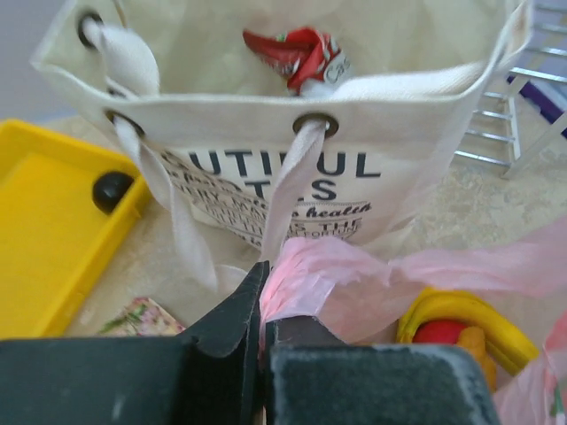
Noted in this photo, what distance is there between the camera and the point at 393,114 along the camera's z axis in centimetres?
19.3

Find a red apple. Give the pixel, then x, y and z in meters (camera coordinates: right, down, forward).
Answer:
[440,334], at (0.165, 0.130, 0.373)

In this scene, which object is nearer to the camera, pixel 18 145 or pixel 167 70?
pixel 167 70

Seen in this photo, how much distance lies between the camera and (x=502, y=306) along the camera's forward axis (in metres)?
0.479

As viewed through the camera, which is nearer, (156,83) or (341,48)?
(156,83)

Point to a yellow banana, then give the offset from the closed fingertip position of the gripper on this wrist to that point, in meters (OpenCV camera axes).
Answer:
(461, 314), offset (0.195, 0.084, 0.224)

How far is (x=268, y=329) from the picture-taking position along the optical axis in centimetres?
8.1

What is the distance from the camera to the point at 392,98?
184mm

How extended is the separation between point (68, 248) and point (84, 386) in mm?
531

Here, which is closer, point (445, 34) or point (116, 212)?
point (445, 34)

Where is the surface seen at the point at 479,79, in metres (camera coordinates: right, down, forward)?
(0.103, -0.074, 0.185)

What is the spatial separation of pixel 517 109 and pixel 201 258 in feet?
2.314

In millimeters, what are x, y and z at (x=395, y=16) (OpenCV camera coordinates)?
(115, -215, 370)

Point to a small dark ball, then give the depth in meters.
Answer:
(112,189), 0.470 meters

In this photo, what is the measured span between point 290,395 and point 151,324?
0.457 m

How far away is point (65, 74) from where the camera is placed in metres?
0.216

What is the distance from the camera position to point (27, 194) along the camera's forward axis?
51.2cm

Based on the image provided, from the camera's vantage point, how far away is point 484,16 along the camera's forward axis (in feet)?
0.823

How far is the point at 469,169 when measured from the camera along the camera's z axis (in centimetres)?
59.6

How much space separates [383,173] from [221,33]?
30.7cm
